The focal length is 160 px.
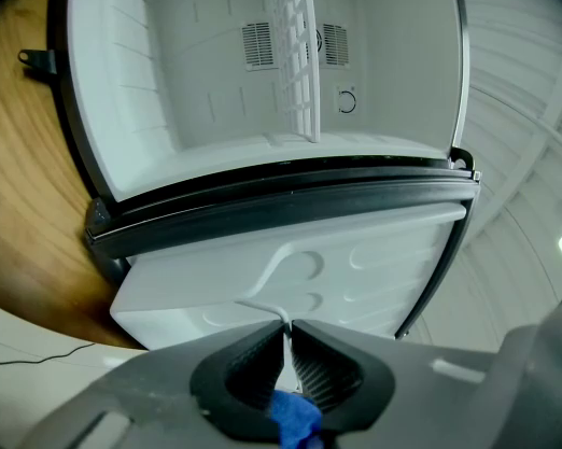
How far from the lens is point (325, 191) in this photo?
120 millimetres

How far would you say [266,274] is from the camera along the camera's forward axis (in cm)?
9.5

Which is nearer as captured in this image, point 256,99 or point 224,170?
point 224,170

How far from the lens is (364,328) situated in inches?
9.29

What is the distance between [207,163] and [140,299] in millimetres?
128

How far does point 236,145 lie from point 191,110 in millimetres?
190

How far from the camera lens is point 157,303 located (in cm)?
8.3

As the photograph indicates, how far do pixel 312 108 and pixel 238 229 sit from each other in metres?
0.131

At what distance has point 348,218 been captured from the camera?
12.8 cm

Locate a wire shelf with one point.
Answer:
(294, 56)

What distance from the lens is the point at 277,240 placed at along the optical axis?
11.7 centimetres

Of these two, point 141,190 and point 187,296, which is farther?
point 141,190

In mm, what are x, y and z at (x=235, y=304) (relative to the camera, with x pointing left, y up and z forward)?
(52, -89, 167)

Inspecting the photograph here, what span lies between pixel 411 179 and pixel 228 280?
179 millimetres

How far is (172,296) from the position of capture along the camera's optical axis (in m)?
0.087

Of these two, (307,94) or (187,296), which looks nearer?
(187,296)

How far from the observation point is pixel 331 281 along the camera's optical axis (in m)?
0.167

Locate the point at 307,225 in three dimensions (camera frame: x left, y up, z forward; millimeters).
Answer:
(-21, -1, 126)
